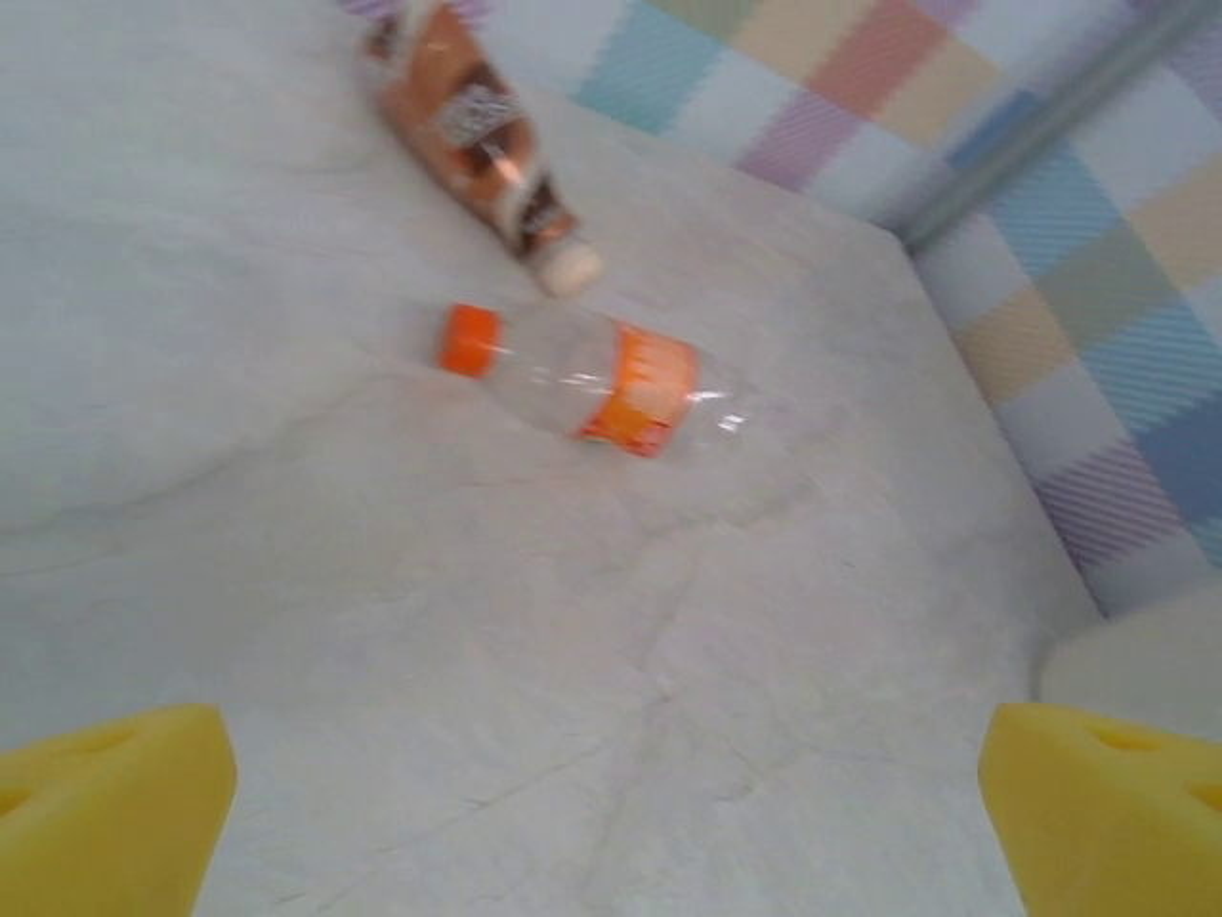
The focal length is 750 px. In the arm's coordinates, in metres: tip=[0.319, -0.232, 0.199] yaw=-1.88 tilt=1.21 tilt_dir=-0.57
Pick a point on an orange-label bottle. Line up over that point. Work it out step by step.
Orange-label bottle: at (642, 411)
Where the gripper would land: (250, 915)
Offset right in the image ≈ 0.106 m
Offset up in the image ≈ 0.202 m
Image right, in the arm's axes = (cos(yaw), sin(yaw)) = (cos(-1.88), sin(-1.88)) = (-0.304, -0.953)
Image up, in the arm's axes = (-sin(yaw), cos(yaw)) = (0.953, -0.304)
Move = offset right × image right + offset up × image up = 0.106 × (-0.304, -0.953) + 0.202 × (0.953, -0.304) = (0.160, -0.162) m
New position = tip + move = (0.319, -0.232) + (0.160, -0.162) = (0.479, -0.394) m
Length of the move = √(0.160² + (-0.162)²) = 0.228 m
Lined up to begin with (within 0.02 m)? 0.228 ≥ 0.02, so no
